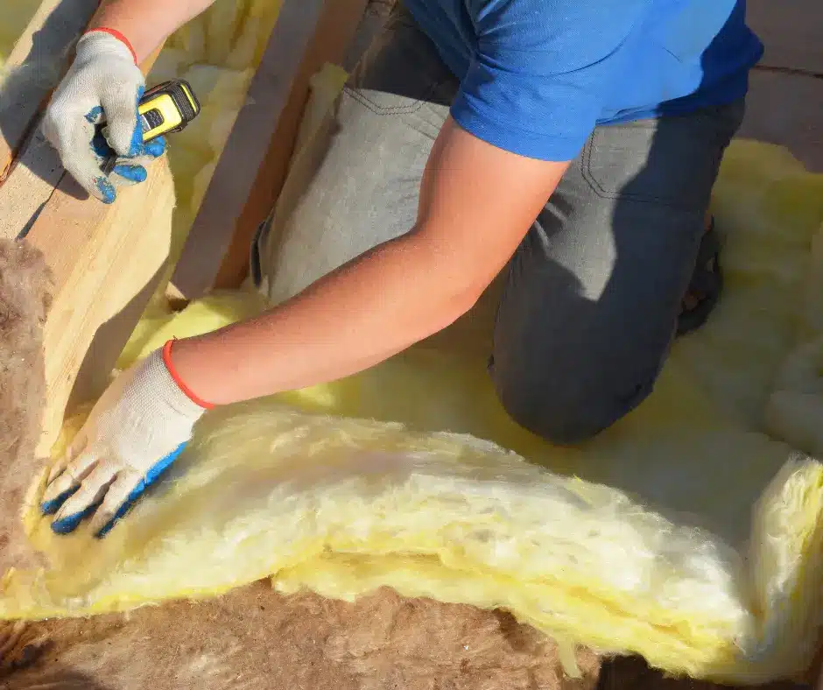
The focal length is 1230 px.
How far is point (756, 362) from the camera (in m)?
1.528
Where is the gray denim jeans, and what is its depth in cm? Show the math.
Pixel: (560, 264)
Endpoints: (315, 151), (679, 302)
Apparent size = sqrt((679 - 315)**2 + (302 - 151)**2) = 394 px
Actual size ~ 46.7 cm
Distance = focal length * actual size / apparent size = 1230 * 46.7 / 394 = 145.8 cm
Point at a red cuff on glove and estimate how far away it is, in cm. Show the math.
Pixel: (179, 381)
Endpoints: (163, 346), (206, 409)
Apparent size = sqrt((206 - 163)**2 + (409 - 346)**2) = 76 px
Actual size ~ 7.6 cm
Distance = focal length * actual size / apparent size = 1230 * 7.6 / 76 = 123.0 cm
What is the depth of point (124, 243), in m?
1.360
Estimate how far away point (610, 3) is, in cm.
112.4
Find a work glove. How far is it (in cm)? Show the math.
Pixel: (122, 447)
Endpoints: (57, 532), (176, 376)
Apparent size = sqrt((176 - 57)**2 + (532 - 376)**2) = 196 px
Actual size ~ 19.8 cm
Distance = focal length * actual size / apparent size = 1230 * 19.8 / 196 = 124.3 cm
